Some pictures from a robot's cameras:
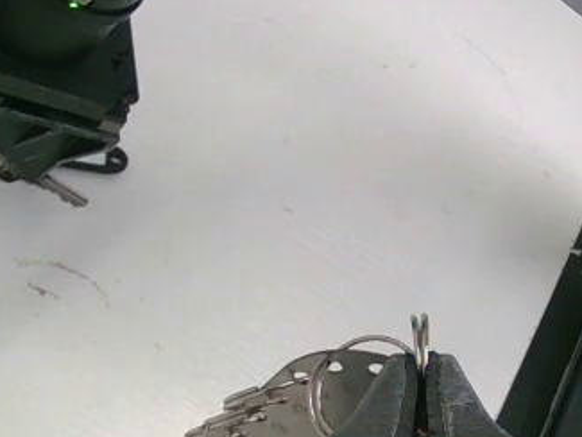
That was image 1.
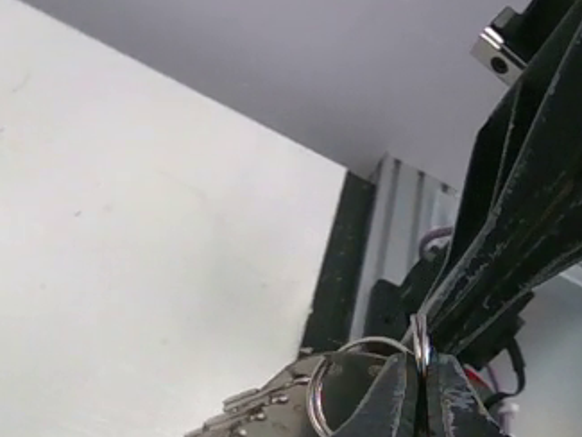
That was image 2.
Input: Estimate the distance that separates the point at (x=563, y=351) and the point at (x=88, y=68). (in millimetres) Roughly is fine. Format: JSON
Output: {"answer_mm": 508}
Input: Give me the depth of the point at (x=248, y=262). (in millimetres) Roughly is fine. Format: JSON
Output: {"answer_mm": 636}
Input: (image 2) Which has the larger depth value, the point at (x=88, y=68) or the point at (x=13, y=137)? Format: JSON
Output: {"answer": "point at (x=88, y=68)"}
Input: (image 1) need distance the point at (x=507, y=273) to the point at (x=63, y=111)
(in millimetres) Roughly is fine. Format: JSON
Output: {"answer_mm": 288}
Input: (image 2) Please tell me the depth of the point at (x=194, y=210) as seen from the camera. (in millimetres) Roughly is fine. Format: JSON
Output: {"answer_mm": 652}
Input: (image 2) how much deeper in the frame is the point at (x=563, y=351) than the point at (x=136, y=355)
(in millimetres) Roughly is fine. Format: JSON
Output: {"answer_mm": 198}
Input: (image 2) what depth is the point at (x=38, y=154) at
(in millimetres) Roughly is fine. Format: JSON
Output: {"answer_mm": 627}
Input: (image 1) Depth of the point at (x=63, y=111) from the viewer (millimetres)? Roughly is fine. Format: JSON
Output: {"answer_mm": 348}
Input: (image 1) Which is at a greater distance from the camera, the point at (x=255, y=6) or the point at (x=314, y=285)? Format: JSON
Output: {"answer": "point at (x=255, y=6)"}
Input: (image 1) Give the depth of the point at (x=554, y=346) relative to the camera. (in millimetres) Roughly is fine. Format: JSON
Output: {"answer_mm": 476}
